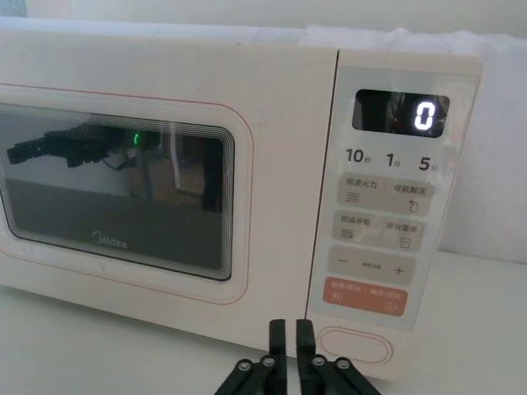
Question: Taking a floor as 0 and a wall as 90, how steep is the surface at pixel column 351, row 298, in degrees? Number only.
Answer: 88

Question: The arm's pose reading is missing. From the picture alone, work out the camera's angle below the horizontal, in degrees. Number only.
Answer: 21

